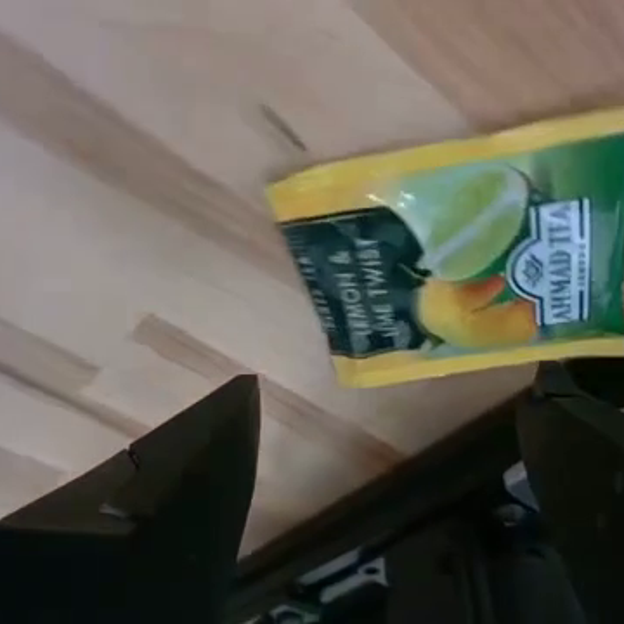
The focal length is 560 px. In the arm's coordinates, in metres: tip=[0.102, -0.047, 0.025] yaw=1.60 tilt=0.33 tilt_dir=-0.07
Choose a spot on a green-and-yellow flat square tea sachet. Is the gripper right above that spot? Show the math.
Green-and-yellow flat square tea sachet: at (474, 247)
Spot straight below the gripper: (394, 290)
Gap right in the image: about 0.017 m
Gap up in the image: about 0.012 m
Image right, in the arm's axes = (cos(yaw), sin(yaw)) = (cos(1.60), sin(1.60)) = (-0.029, 1.000)
Image up, in the arm's axes = (-sin(yaw), cos(yaw)) = (-1.000, -0.029)
Move = gap right * image right + gap up * image up = 0.017 * (-0.029, 1.000) + 0.012 * (-1.000, -0.029) = (-0.012, 0.017) m
Target = tip + move = (0.102, -0.047) + (-0.012, 0.017) = (0.090, -0.030) m
Distance to move = sqrt((-0.012)^2 + 0.017^2) = 0.021 m
Lined up (within 0.02 m)? 0.021 >= 0.02, so no
